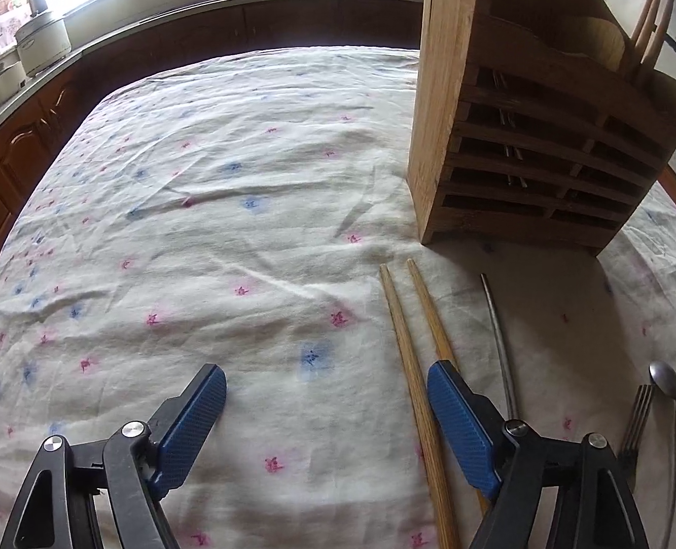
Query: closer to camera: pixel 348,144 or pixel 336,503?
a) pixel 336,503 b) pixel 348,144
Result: a) pixel 336,503
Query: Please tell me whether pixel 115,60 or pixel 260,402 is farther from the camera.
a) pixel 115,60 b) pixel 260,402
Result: a) pixel 115,60
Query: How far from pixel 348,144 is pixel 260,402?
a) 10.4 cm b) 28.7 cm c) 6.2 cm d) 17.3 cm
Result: d) 17.3 cm
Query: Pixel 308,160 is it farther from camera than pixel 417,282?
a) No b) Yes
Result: b) Yes
